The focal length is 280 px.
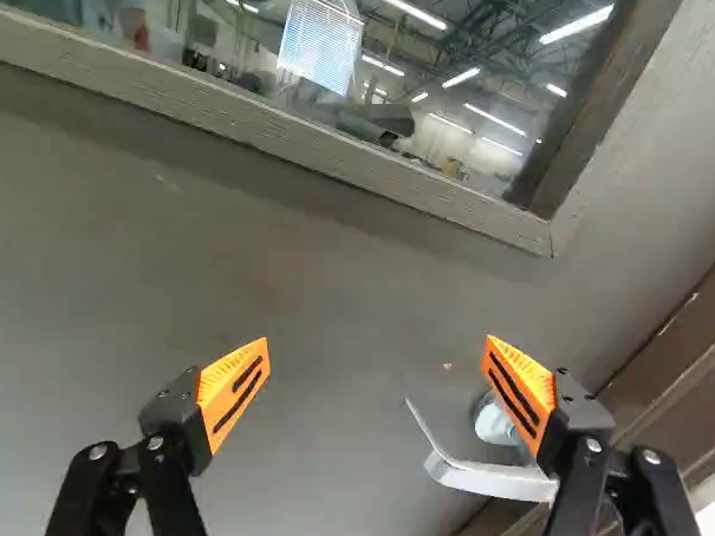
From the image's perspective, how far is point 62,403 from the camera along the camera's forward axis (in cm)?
23.7

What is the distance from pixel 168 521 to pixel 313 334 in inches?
5.32

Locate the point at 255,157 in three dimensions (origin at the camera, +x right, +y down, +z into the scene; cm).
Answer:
(-5.6, -6.1, 16.2)

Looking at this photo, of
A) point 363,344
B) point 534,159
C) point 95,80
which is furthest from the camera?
point 363,344

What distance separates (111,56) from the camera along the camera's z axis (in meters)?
0.136

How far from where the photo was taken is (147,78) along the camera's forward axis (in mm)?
139

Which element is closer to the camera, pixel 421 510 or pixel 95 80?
pixel 95 80

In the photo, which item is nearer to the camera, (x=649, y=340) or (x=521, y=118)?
(x=521, y=118)

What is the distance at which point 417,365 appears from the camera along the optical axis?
226 mm

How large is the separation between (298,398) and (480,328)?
0.528ft

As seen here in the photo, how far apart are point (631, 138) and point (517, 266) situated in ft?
0.306

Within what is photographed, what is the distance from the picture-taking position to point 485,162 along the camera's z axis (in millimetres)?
174

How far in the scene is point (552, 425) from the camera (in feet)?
0.352

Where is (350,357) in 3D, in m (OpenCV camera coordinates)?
(-0.005, 0.071, 0.220)

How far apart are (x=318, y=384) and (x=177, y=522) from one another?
0.154 metres

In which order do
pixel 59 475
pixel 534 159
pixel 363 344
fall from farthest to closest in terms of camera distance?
pixel 59 475 > pixel 363 344 > pixel 534 159

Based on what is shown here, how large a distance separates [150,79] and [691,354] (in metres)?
0.389

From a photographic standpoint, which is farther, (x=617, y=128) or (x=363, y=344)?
(x=363, y=344)

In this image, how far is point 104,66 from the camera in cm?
13.7

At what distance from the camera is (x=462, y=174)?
0.175 meters

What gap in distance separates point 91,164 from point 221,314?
0.111 m

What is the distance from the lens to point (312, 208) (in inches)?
6.82

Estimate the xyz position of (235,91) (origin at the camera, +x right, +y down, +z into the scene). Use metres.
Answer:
(-0.060, -0.088, 0.146)
